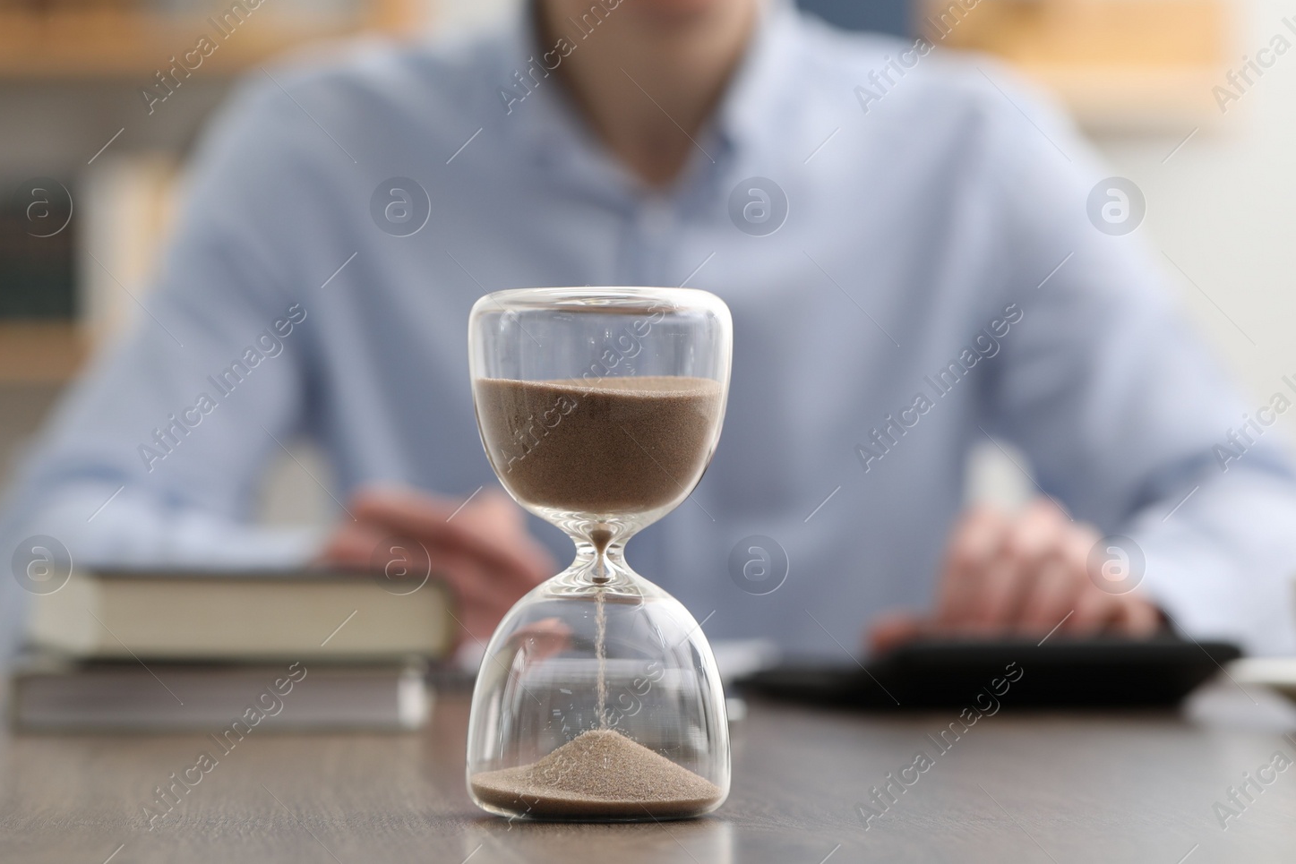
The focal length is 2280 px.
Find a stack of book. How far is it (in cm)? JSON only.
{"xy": [230, 653], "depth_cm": 93.0}
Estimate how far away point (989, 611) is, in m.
1.039
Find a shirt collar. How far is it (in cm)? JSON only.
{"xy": [727, 118], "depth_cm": 139.2}
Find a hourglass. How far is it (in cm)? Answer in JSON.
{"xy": [600, 622], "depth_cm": 73.0}
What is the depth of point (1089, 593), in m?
1.036
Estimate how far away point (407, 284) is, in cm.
140.4
